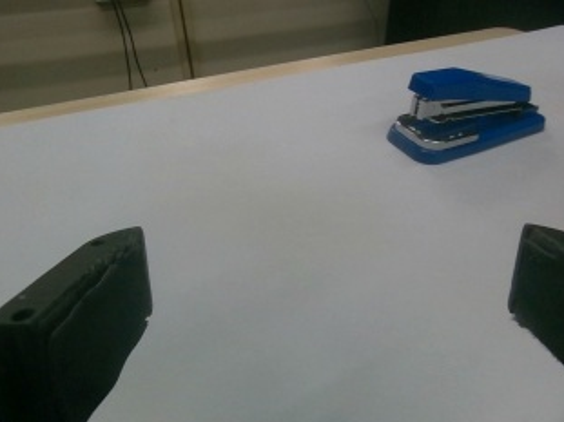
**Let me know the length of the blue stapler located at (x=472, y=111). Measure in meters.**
roughly 0.115 meters

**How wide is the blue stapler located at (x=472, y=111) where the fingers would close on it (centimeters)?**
roughly 6.5 centimeters

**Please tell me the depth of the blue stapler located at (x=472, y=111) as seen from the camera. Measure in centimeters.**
roughly 30.8 centimeters

